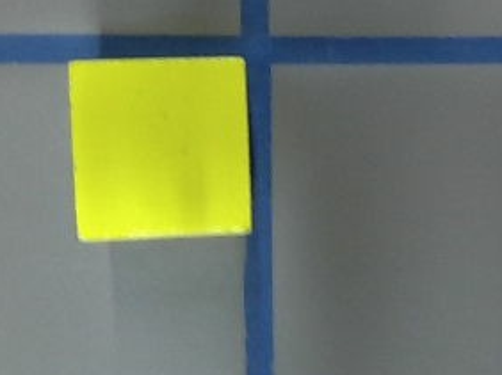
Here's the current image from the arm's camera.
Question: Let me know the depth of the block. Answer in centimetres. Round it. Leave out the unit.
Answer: 23

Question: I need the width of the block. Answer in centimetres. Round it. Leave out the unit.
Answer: 5

